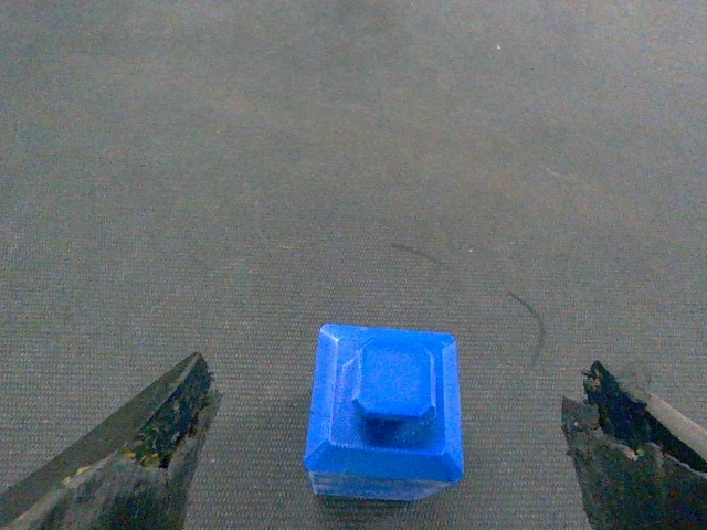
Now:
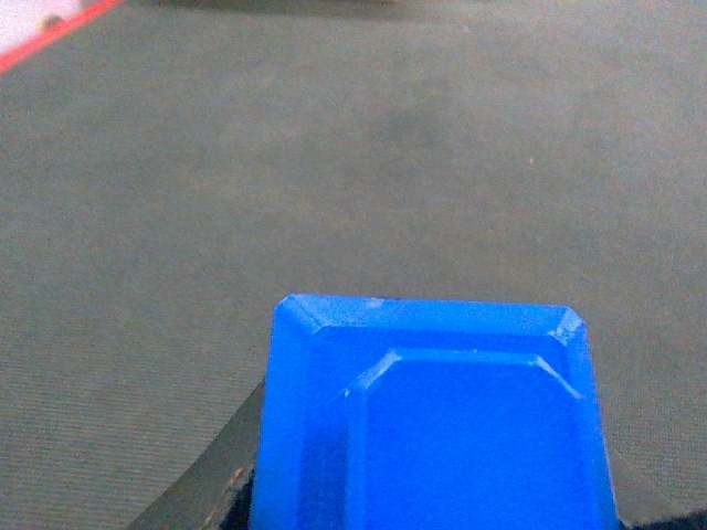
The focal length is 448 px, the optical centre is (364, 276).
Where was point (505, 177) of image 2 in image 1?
[469, 65]
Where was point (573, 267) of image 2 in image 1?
[544, 165]
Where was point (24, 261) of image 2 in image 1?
out of view
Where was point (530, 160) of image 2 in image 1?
[497, 46]
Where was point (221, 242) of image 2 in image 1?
[138, 144]
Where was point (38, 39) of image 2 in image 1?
out of view
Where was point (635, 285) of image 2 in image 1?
[608, 183]
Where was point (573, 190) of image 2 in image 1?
[544, 79]
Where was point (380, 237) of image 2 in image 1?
[329, 136]
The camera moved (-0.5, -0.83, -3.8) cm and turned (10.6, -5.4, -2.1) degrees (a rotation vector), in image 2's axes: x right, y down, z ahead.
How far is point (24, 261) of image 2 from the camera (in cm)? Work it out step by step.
In image 1: out of view, so can't triangulate
Depth ≈ 34.2 cm
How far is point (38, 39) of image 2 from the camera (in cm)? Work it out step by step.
In image 1: out of view, so can't triangulate
Depth ≈ 68.4 cm
